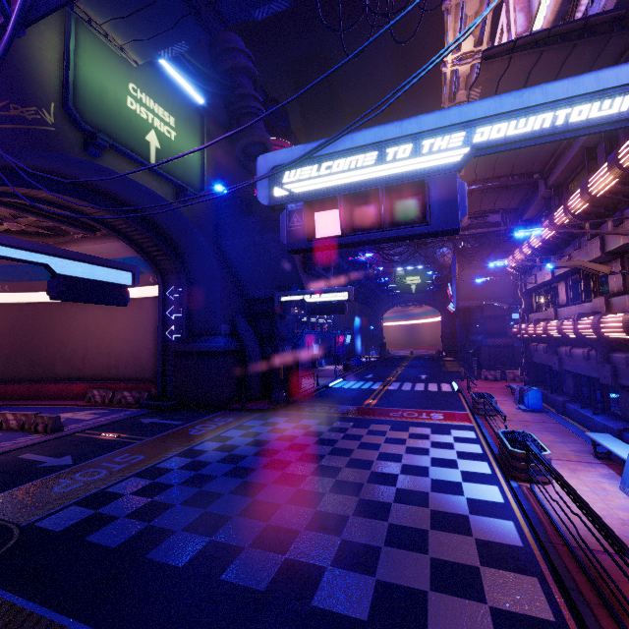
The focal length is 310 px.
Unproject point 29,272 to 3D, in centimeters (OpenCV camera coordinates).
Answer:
(-2208, -324, 2441)

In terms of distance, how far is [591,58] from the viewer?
971 cm

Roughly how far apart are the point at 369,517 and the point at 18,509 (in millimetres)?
9317

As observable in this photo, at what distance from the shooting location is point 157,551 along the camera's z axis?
6.62 meters

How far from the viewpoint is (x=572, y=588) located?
5.19 metres

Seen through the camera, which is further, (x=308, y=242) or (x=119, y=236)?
(x=119, y=236)

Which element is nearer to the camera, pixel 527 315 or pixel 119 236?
pixel 119 236

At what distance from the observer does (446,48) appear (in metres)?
3.33

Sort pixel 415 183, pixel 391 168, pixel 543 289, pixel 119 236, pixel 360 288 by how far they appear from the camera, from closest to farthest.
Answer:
pixel 415 183 < pixel 391 168 < pixel 543 289 < pixel 119 236 < pixel 360 288

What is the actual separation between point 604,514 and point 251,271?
20.0 meters

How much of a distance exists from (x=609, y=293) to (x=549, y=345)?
517 centimetres

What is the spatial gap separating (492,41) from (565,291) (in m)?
83.3

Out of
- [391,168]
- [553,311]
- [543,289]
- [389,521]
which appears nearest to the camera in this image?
[391,168]

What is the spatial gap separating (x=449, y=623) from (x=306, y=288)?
1855cm

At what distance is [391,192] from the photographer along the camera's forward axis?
4395 mm

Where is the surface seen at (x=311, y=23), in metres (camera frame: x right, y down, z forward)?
(-0.73, -61.50, 66.38)

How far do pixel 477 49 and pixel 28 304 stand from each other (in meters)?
38.6

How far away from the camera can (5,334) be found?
25156 millimetres

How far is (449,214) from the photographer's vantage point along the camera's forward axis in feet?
13.5

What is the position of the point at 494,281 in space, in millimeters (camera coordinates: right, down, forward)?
(19389, -3540, 33812)

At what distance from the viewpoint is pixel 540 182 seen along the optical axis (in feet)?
56.1

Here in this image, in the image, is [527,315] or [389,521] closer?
[389,521]

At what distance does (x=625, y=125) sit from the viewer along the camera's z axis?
369 cm
